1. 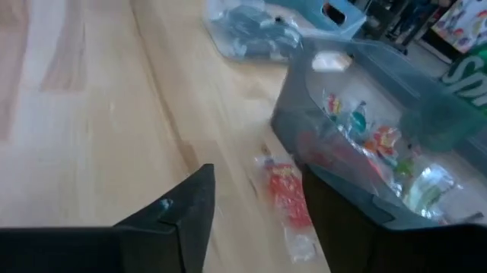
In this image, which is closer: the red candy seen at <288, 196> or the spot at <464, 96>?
The red candy seen at <288, 196>

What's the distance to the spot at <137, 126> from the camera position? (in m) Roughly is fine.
About 0.19 metres

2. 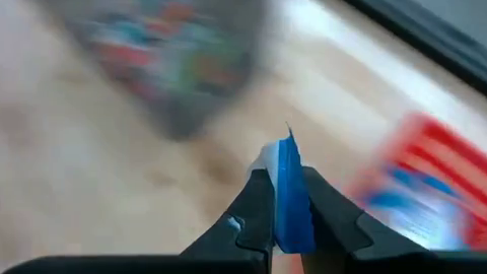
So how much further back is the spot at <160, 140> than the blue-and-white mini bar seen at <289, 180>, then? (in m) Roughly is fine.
About 0.21 metres

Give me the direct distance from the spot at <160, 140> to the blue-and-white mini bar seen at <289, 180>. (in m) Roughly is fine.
About 0.22 metres

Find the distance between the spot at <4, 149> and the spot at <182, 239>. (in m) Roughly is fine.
About 0.18 metres

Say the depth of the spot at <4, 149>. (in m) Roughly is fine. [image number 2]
About 0.30 metres

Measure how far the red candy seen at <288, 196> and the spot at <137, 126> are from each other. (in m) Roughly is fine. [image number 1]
About 0.13 metres

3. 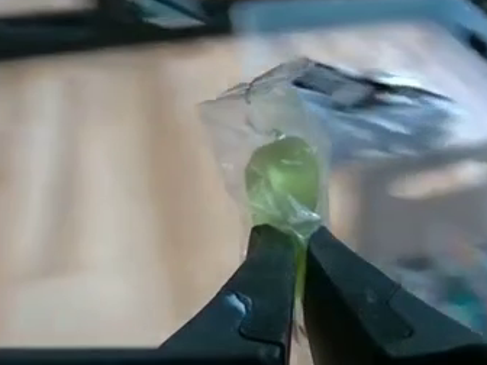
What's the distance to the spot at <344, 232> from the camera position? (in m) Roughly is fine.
About 0.31 metres

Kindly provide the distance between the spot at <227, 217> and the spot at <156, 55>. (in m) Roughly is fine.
About 0.24 metres

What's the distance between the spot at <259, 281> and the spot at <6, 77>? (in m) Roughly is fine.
About 0.46 metres

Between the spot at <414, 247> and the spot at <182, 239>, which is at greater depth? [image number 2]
The spot at <182, 239>

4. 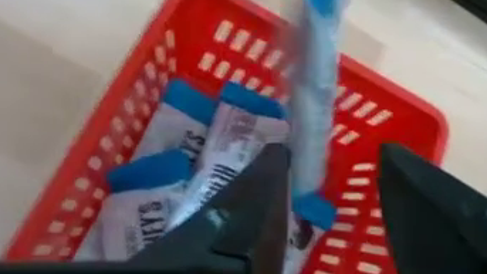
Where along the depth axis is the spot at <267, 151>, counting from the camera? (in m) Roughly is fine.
About 0.10 metres

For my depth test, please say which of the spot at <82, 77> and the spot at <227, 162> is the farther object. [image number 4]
The spot at <82, 77>

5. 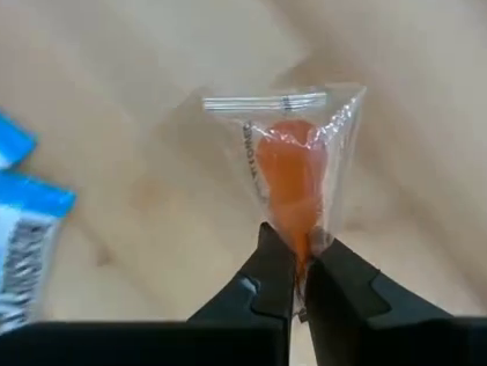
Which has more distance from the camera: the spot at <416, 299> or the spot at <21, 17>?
The spot at <21, 17>

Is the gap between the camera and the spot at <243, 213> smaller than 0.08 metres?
No

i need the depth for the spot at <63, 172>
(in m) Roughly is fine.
About 0.18 metres

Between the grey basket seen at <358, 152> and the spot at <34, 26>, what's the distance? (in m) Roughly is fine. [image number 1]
About 0.31 metres

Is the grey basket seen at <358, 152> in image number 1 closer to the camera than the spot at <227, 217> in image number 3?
Yes

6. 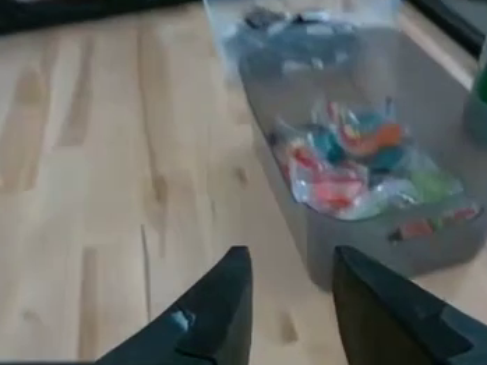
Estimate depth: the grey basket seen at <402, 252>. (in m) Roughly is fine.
About 0.25 metres

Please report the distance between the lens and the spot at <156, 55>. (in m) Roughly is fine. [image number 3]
About 0.49 metres

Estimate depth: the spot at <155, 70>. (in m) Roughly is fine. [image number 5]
About 0.17 metres

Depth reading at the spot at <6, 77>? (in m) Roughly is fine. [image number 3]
About 0.46 metres

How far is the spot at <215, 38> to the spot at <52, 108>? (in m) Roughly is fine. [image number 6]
About 0.19 metres

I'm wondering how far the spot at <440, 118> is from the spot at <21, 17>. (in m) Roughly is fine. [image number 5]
About 0.19 metres

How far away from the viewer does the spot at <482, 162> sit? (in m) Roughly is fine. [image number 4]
About 0.24 metres

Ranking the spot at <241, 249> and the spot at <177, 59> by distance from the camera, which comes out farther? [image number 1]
The spot at <177, 59>

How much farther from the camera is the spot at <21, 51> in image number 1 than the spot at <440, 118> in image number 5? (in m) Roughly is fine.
0.04 metres

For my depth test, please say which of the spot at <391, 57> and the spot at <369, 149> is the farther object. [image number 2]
The spot at <391, 57>

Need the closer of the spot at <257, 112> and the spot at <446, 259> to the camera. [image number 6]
The spot at <446, 259>

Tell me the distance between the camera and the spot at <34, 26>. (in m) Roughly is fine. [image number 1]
About 0.23 metres

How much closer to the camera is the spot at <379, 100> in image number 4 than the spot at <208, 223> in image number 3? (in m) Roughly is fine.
0.15 metres

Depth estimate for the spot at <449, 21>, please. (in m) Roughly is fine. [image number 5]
About 0.16 metres

